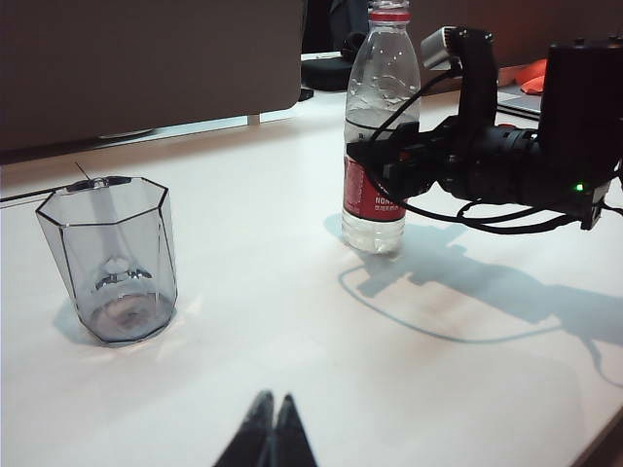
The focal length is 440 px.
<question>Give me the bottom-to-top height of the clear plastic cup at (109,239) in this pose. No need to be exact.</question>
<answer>103 millimeters</answer>
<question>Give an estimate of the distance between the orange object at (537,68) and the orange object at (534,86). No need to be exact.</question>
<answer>108 millimeters</answer>
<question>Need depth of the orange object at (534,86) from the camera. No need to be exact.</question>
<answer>1040 millimeters</answer>
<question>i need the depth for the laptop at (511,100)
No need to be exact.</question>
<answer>977 millimeters</answer>
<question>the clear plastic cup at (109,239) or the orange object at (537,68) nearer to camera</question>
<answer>The clear plastic cup</answer>
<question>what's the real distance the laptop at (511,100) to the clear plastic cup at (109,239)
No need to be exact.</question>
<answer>941 millimeters</answer>
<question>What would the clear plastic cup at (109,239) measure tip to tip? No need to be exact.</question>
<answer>123 millimeters</answer>
